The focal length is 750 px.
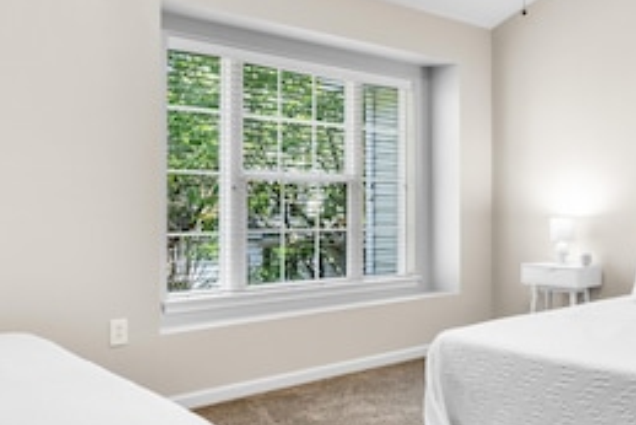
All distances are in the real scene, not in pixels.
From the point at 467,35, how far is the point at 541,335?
2.80 m

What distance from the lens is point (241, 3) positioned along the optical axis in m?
4.09

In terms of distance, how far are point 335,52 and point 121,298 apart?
2.02 m

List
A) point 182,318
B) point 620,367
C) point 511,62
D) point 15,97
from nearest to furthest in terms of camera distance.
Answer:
point 620,367 → point 15,97 → point 182,318 → point 511,62

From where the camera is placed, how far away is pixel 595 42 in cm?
463

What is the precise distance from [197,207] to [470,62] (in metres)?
2.16

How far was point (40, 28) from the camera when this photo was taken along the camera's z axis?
138 inches

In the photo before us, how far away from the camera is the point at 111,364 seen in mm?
3765

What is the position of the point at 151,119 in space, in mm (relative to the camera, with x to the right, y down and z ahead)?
(-767, -450, 3841)

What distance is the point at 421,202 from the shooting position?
533 centimetres

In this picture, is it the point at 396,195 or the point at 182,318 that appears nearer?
the point at 182,318

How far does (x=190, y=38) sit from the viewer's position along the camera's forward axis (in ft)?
13.9

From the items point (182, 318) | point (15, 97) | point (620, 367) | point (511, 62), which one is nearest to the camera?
point (620, 367)

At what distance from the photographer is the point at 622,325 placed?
10.3 feet

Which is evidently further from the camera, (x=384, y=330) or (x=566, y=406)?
(x=384, y=330)

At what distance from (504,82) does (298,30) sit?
5.53 feet

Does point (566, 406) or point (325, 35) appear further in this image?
point (325, 35)

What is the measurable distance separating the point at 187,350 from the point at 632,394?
7.63 ft

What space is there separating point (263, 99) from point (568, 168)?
2018 mm

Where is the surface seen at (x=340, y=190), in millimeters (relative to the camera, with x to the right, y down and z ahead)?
(170, -145, 4987)

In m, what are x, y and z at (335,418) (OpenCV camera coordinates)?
(0.10, 0.99, 3.68)

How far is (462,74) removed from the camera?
514 cm

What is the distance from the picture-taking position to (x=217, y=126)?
14.5 feet
